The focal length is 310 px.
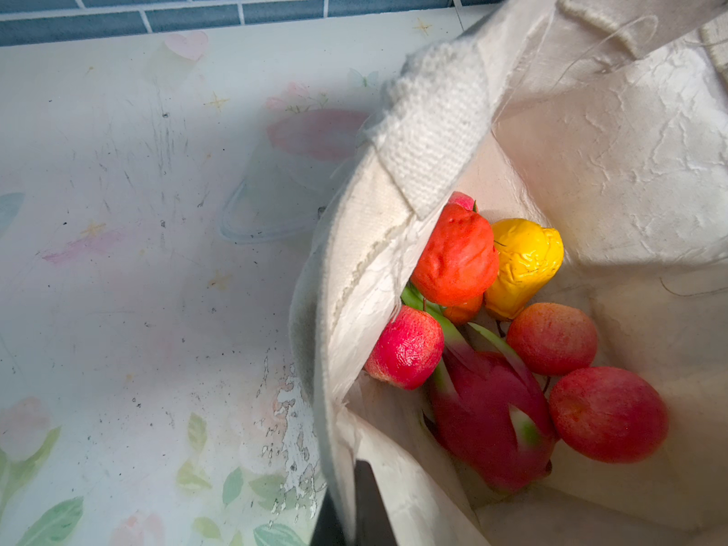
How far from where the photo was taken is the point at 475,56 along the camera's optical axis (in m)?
0.084

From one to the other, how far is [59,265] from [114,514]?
224 mm

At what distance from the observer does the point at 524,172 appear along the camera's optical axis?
0.281 metres

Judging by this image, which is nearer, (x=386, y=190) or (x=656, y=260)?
(x=386, y=190)

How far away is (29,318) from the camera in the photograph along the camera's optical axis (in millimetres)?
268

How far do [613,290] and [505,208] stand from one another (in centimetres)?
10.8

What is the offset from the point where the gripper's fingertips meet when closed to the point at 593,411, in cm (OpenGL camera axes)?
(14.4, -2.0, -9.6)

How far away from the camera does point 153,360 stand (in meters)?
0.274

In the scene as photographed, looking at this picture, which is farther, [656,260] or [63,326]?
[63,326]

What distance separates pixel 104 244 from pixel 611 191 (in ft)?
1.492

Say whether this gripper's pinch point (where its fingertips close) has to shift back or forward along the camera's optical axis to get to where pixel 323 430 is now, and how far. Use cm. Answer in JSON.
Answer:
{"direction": "back", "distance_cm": 1.7}

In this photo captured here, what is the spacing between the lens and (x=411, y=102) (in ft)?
0.263

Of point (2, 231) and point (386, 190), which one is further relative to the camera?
point (2, 231)

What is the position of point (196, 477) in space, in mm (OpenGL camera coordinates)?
(-147, -167, -248)

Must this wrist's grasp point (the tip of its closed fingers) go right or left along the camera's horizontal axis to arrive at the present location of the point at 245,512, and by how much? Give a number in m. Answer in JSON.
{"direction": "left", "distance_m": 0.097}

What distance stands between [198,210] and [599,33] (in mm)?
343

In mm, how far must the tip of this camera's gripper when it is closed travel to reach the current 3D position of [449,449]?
150

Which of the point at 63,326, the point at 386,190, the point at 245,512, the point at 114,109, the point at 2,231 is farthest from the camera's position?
the point at 114,109

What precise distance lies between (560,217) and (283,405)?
293 millimetres

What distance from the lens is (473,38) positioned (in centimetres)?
8.5

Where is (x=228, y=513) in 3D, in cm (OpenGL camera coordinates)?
(-11.7, -19.3, -24.2)

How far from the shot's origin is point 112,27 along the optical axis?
0.414 metres

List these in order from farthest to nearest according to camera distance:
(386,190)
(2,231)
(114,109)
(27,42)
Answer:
(27,42) → (114,109) → (2,231) → (386,190)

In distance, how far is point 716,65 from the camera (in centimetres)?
18.3

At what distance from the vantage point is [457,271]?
20.0 centimetres

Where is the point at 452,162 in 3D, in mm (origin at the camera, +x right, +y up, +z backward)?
(25, 29, -91)

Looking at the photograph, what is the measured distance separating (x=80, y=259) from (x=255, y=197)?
0.181 meters
